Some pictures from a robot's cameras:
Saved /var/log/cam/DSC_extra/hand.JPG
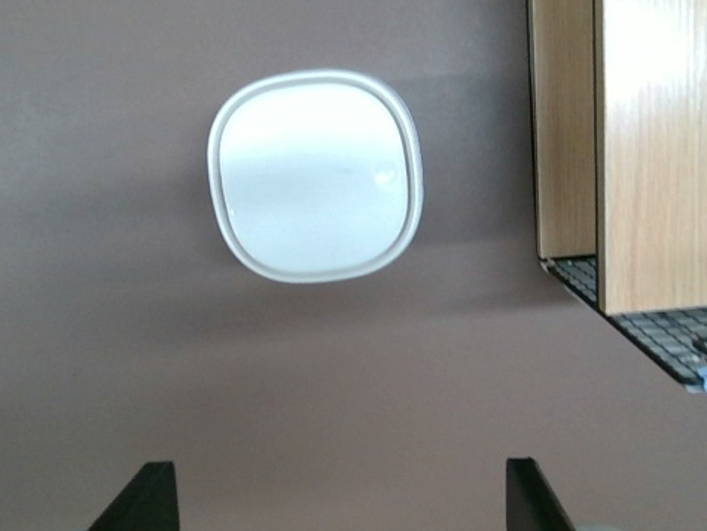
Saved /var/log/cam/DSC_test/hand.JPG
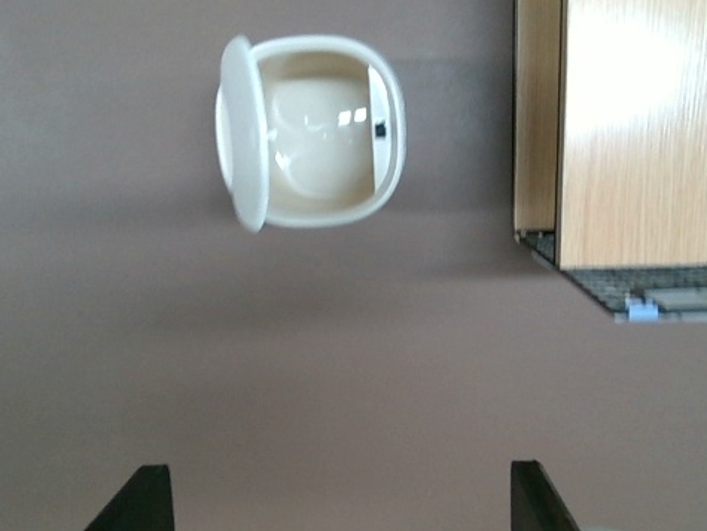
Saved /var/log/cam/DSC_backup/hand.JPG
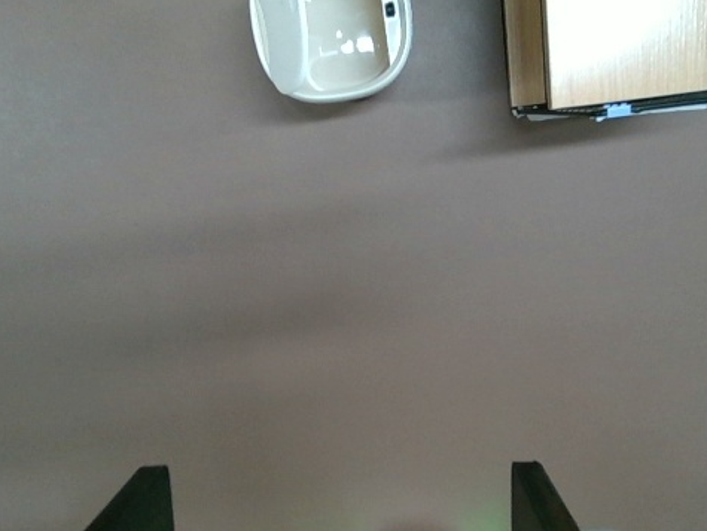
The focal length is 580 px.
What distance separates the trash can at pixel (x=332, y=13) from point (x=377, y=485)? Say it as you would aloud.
fifty-seven centimetres

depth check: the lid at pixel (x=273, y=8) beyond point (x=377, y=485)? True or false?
false

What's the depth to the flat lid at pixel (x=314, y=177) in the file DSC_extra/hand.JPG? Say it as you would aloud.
thirty-six centimetres

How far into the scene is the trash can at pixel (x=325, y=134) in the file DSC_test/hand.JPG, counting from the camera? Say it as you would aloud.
fifty-three centimetres

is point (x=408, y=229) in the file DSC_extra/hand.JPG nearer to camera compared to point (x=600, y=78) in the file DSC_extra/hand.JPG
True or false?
false

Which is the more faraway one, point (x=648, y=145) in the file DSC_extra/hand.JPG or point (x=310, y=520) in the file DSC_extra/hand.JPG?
point (x=310, y=520) in the file DSC_extra/hand.JPG

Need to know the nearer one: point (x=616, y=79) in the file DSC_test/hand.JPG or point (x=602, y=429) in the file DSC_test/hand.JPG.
point (x=616, y=79) in the file DSC_test/hand.JPG

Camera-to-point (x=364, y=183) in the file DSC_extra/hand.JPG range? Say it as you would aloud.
thirty-six centimetres

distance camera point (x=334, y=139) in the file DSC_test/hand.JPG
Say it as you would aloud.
fifty-three centimetres

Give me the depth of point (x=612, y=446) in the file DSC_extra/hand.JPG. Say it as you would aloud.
fifty-four centimetres

